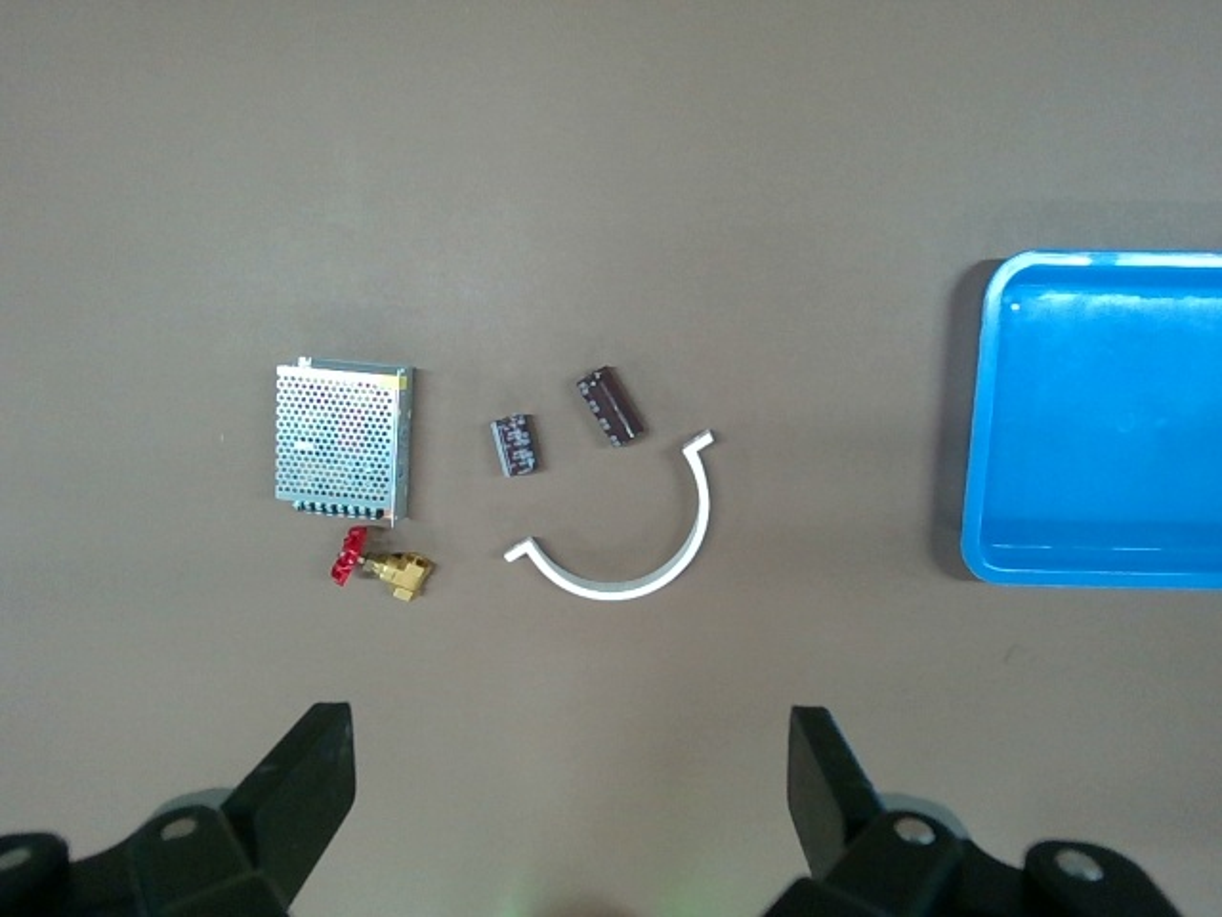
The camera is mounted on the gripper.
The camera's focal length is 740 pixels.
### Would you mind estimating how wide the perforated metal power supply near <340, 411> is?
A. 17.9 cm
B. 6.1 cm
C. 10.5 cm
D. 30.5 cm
C.

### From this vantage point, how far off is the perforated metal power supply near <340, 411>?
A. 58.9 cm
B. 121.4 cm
A.

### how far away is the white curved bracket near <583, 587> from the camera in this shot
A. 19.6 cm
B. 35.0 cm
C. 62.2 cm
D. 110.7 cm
C.

